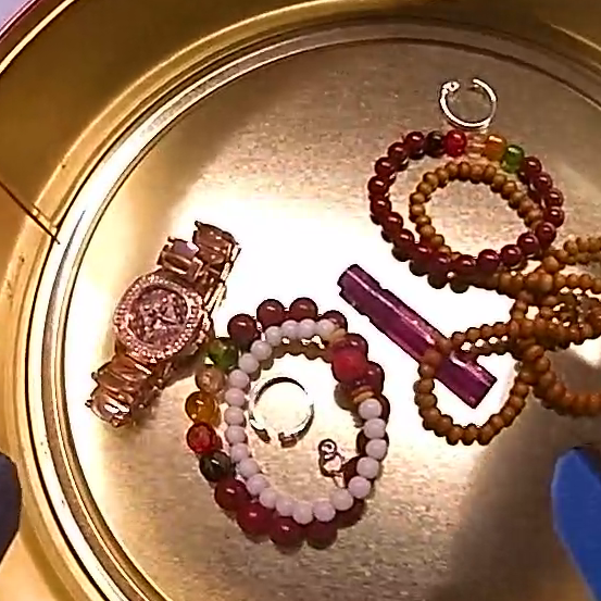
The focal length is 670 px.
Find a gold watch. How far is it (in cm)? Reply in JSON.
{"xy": [166, 305], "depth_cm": 21.4}
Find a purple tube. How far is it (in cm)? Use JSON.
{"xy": [467, 379], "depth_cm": 19.9}
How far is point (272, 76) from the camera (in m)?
0.25
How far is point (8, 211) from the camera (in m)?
0.21
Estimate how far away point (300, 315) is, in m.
0.21
